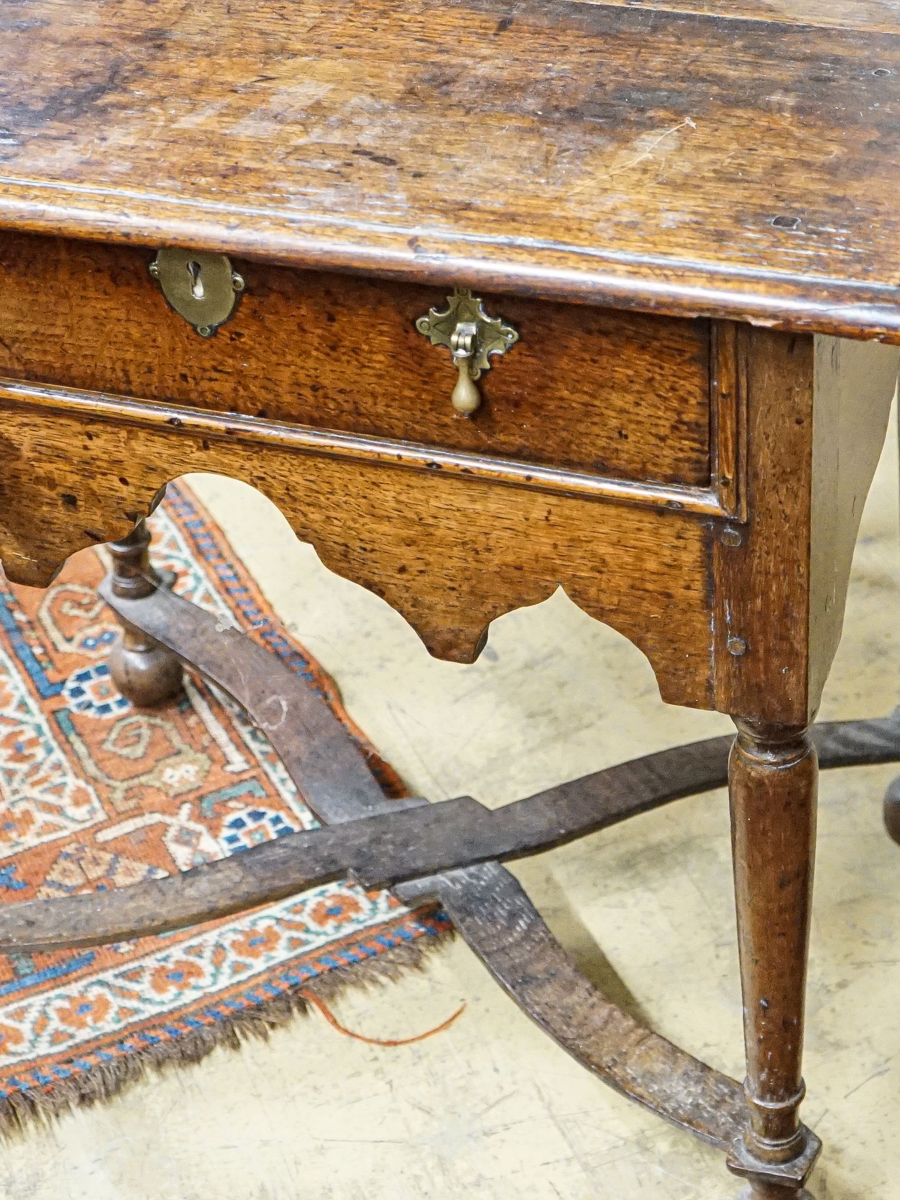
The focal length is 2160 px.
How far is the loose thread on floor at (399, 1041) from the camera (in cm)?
196.4
